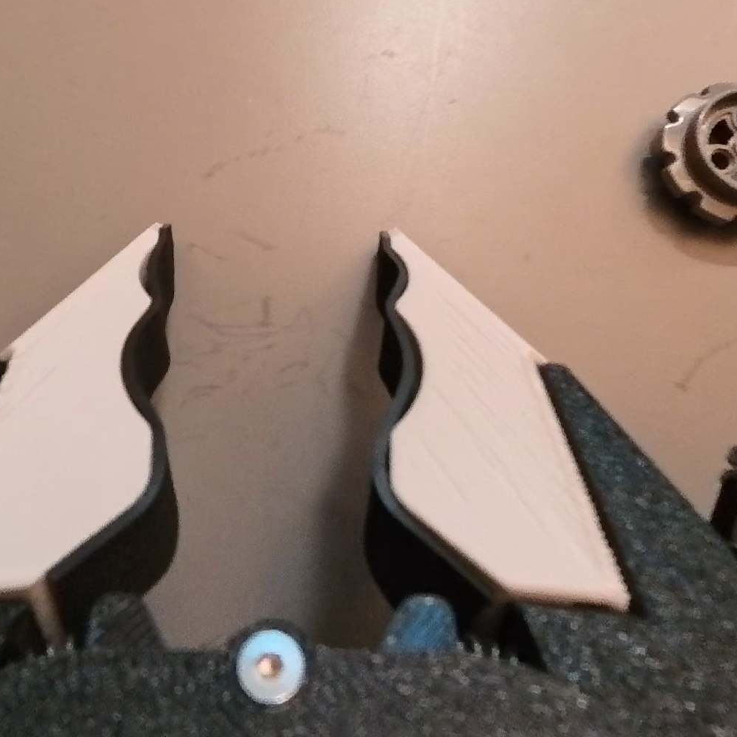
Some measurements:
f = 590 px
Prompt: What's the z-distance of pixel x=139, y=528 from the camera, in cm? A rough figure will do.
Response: 7 cm

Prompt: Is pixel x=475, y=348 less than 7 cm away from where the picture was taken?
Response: no

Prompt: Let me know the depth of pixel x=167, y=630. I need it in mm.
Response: 140 mm

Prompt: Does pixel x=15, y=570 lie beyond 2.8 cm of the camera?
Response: yes

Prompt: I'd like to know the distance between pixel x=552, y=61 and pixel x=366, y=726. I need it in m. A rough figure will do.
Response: 0.17 m

